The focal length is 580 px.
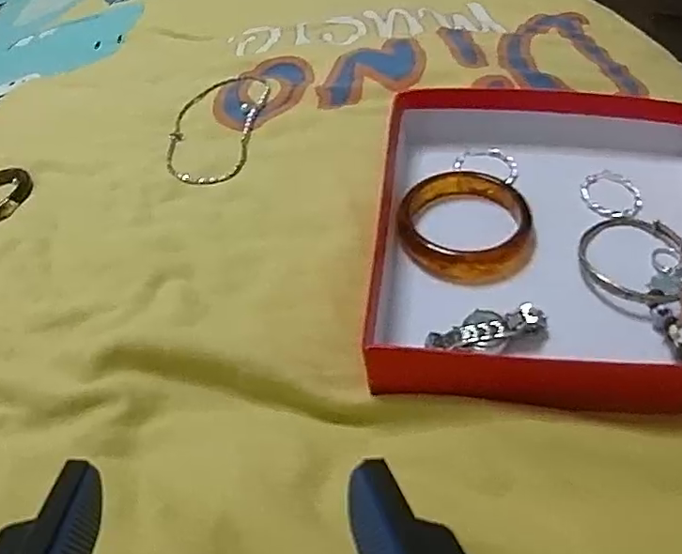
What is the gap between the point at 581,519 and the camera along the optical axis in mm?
188

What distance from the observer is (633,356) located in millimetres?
243

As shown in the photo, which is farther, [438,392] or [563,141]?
[563,141]

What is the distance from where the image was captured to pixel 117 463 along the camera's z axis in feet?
0.746

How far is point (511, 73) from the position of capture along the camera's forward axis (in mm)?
430

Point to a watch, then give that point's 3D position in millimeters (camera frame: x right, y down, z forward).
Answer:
(490, 330), at (70, 23, 259)

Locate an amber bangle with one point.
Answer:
[462,229]

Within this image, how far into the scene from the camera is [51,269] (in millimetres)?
325

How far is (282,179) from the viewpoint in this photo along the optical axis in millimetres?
360

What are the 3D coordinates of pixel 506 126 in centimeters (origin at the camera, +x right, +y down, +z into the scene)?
(11.1, -9.8, 35.9)

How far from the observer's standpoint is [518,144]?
0.363 meters

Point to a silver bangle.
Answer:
[631,254]

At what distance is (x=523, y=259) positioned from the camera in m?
0.293

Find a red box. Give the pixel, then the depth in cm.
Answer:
(582, 386), 21.2 cm

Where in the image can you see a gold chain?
(221,140)

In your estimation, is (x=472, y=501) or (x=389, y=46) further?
(x=389, y=46)

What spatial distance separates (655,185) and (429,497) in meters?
0.247

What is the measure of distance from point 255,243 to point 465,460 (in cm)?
16.7

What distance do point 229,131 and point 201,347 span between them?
0.689ft

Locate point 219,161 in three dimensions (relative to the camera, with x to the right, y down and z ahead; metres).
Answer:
(-0.082, -0.081, 0.386)

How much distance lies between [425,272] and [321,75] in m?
0.248

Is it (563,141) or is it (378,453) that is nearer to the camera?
(378,453)
